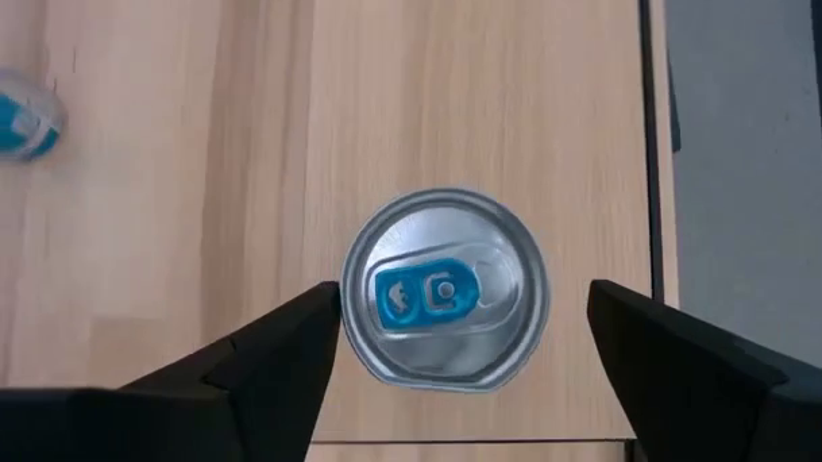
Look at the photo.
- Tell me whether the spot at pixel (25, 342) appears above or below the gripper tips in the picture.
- Below
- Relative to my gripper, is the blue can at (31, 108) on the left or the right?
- Left
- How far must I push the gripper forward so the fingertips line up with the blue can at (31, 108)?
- 0.171 meters
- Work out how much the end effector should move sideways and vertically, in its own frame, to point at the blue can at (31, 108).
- Left 0.250 meters / up 0.027 meters
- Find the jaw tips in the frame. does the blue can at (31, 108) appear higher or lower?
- Higher
